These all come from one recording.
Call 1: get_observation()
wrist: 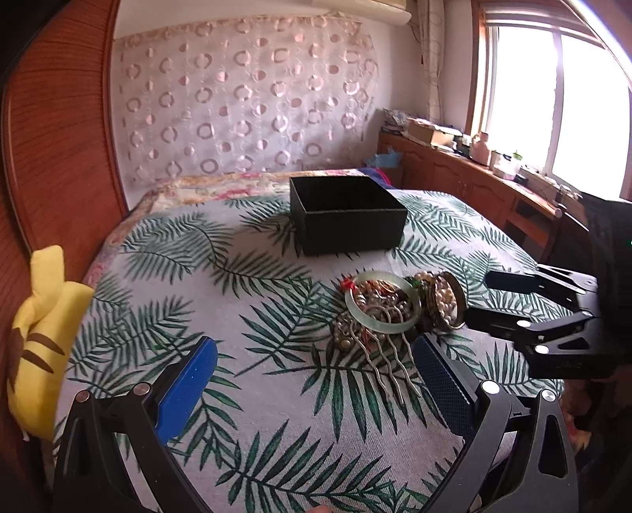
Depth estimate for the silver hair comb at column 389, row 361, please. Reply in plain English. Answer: 18 cm or so.
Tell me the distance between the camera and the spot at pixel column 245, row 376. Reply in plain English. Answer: Around 16 cm.
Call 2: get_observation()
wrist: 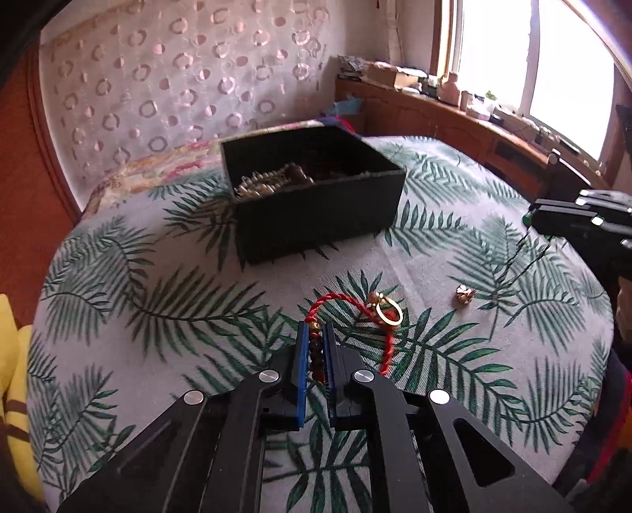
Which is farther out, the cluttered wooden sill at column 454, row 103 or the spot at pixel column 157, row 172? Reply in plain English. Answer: The cluttered wooden sill at column 454, row 103, by depth.
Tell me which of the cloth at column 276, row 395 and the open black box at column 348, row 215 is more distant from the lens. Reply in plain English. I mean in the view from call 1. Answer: The open black box, by depth.
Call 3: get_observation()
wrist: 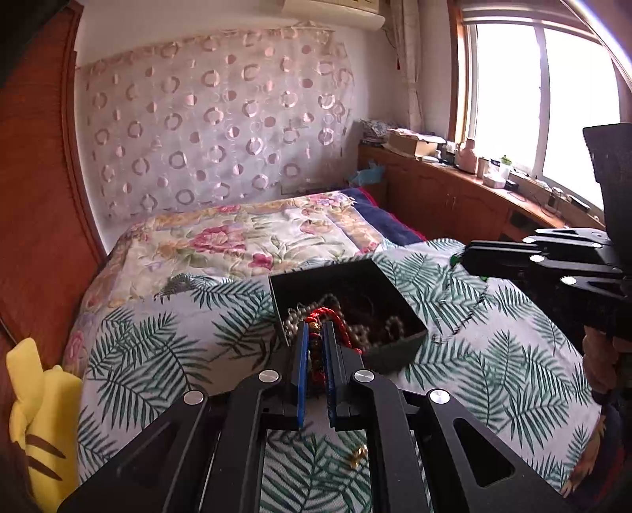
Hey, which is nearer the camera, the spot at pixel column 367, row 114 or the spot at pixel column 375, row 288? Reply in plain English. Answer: Going with the spot at pixel column 375, row 288.
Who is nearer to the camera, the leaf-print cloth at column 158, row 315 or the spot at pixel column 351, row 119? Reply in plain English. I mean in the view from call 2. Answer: The leaf-print cloth at column 158, row 315, it seems.
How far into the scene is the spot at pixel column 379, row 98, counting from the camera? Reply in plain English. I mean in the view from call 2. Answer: Roughly 139 cm from the viewpoint.
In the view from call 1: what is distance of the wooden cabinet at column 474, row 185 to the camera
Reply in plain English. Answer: It's about 120 cm away.
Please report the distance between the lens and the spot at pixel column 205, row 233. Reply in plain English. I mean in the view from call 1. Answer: Maybe 31 cm.
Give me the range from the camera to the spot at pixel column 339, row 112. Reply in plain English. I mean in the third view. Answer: It's roughly 177 cm from the lens.
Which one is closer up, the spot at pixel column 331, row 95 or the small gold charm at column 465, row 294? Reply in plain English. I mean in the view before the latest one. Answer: It looks like the small gold charm at column 465, row 294 is nearer.
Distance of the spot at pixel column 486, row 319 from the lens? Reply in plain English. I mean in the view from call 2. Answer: Roughly 14 cm.
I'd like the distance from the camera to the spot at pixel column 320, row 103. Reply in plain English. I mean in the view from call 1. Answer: It's about 173 cm away.
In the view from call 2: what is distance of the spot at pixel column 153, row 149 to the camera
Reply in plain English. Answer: About 143 cm from the camera.
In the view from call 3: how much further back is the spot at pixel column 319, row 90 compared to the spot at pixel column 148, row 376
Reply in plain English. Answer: The spot at pixel column 319, row 90 is farther by 140 cm.
